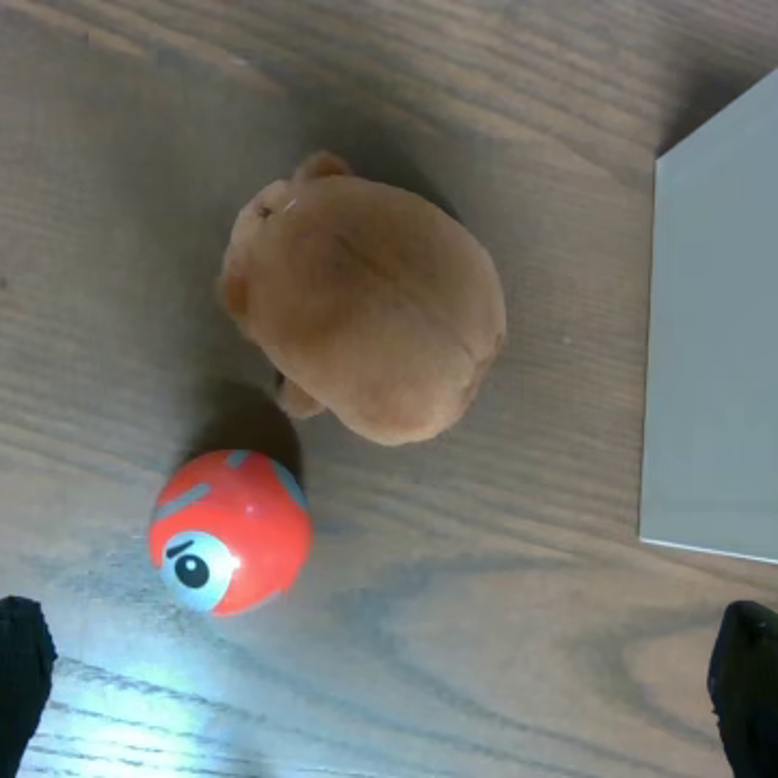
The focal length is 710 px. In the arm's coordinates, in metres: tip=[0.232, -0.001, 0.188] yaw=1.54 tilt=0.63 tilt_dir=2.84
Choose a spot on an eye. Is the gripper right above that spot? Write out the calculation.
Eye: pixel (199, 560)
Where the gripper would land: (282, 550)
Offset right in the image ≈ -0.028 m
Offset up in the image ≈ -0.003 m
Image right, in the arm's axes = (cos(yaw), sin(yaw)) = (cos(1.54), sin(1.54)) = (0.031, 1.000)
Image up, in the arm's axes = (-sin(yaw), cos(yaw)) = (-1.000, 0.031)
Move = offset right × image right + offset up × image up = -0.028 × (0.031, 1.000) + (-0.003) × (-1.000, 0.031) = (0.002, -0.028) m
Goal = tip + move = (0.232, -0.001) + (0.002, -0.028) = (0.234, -0.029) m
Length of the move = √(0.002² + (-0.028)²) = 0.028 m
Lined up (within 0.02 m)? 0.028 ≥ 0.02, so no
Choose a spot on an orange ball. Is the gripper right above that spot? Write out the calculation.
Orange ball: pixel (232, 528)
Where the gripper would land: (282, 550)
Offset right in the image ≈ -0.017 m
Offset up in the image ≈ 0.007 m
Image right, in the arm's axes = (cos(yaw), sin(yaw)) = (cos(1.54), sin(1.54)) = (0.031, 1.000)
Image up, in the arm's axes = (-sin(yaw), cos(yaw)) = (-1.000, 0.031)
Move = offset right × image right + offset up × image up = -0.017 × (0.031, 1.000) + 0.007 × (-1.000, 0.031) = (-0.008, -0.017) m
Goal = tip + move = (0.232, -0.001) + (-0.008, -0.017) = (0.224, -0.018) m
Length of the move = √((-0.008)² + (-0.017)²) = 0.019 m
Lined up (within 0.02 m)? 0.019 < 0.02, so yes
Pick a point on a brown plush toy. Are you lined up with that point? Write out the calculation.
Brown plush toy: pixel (357, 284)
Where the gripper would land: (282, 550)
Offset right in the image ≈ 0.019 m
Offset up in the image ≈ 0.088 m
Image right, in the arm's axes = (cos(yaw), sin(yaw)) = (cos(1.54), sin(1.54)) = (0.031, 1.000)
Image up, in the arm's axes = (-sin(yaw), cos(yaw)) = (-1.000, 0.031)
Move = offset right × image right + offset up × image up = 0.019 × (0.031, 1.000) + 0.088 × (-1.000, 0.031) = (-0.087, 0.022) m
Goal = tip + move = (0.232, -0.001) + (-0.087, 0.022) = (0.145, 0.021) m
Length of the move = √((-0.087)² + 0.022²) = 0.090 m
Lined up (within 0.02 m)? 0.090 ≥ 0.02, so no
